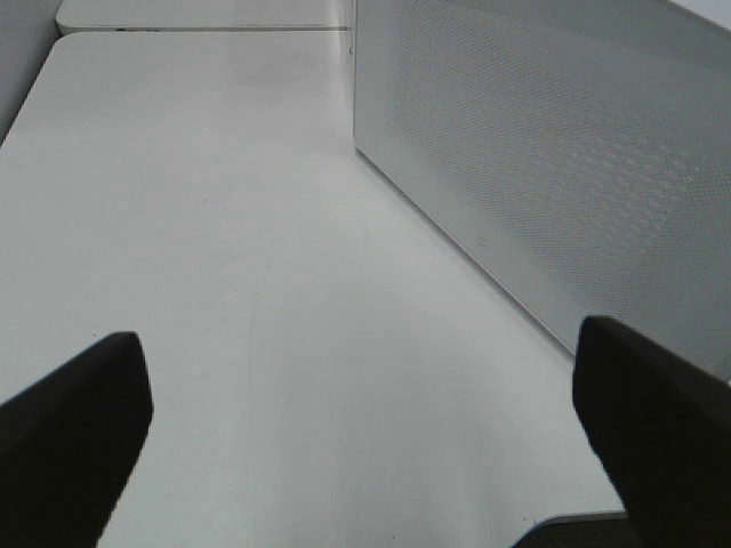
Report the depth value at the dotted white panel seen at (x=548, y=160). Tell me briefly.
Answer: 13.3 in.
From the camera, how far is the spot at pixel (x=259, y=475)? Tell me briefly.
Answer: Looks like 13.9 in.
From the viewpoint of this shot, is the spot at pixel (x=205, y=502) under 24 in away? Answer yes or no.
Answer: yes
